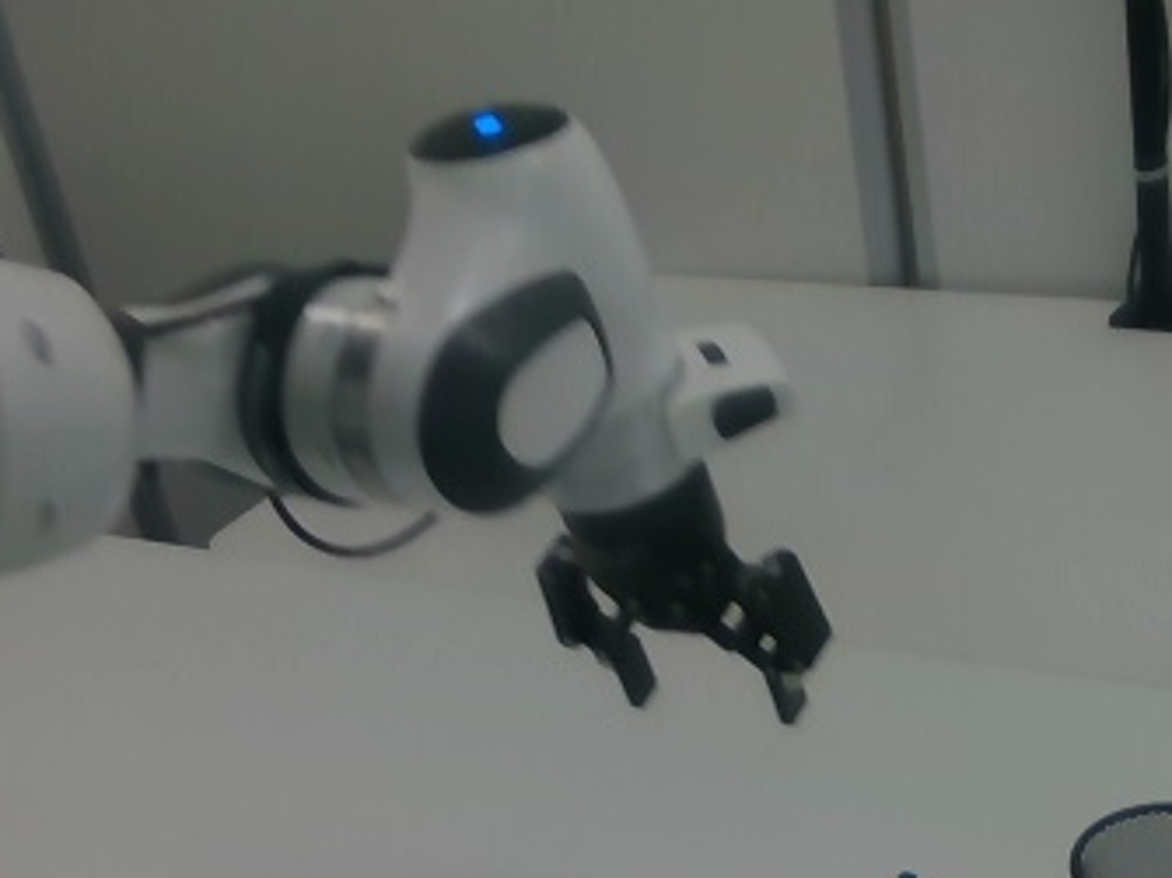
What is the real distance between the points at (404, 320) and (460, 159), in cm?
7.3
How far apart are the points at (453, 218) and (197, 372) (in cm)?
12.4
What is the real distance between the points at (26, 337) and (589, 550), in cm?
38.3
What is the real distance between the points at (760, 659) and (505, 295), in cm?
26.4
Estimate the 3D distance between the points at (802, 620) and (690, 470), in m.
0.096
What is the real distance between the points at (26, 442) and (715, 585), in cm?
42.9
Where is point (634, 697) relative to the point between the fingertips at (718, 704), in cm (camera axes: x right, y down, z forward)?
-4.5, -0.4, 0.8
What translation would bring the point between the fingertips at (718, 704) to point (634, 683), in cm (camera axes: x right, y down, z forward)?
-4.5, -1.1, 0.4
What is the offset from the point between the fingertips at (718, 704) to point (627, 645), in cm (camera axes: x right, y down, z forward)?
-4.8, -3.1, -0.5
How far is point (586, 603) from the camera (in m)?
1.122
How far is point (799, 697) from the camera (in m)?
1.089
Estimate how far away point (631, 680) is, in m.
1.130
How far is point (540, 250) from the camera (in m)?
0.881
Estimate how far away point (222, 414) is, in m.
0.891
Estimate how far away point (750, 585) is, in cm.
104.1
